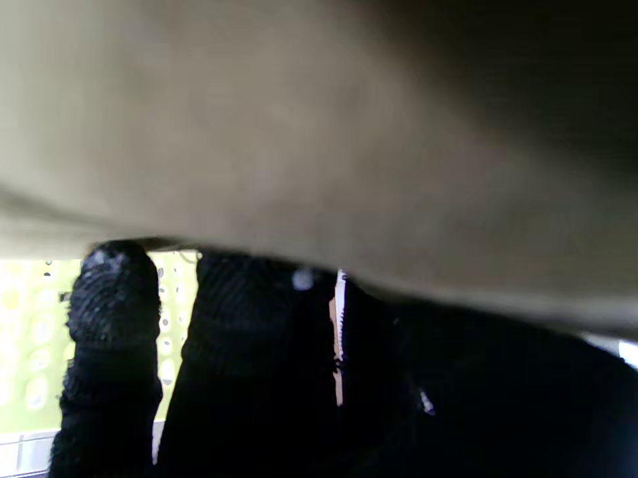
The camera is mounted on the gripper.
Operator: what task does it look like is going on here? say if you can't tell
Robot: can't tell, view mostly blocked
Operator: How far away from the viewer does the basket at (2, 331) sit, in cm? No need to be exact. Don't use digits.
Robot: Twenty centimetres
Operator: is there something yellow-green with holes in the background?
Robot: yes, on the left
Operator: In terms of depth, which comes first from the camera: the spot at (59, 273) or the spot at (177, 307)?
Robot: The spot at (59, 273)
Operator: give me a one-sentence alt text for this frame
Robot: A blurry beige surface fills the top of the view above dark, ridged finger-like shapes.
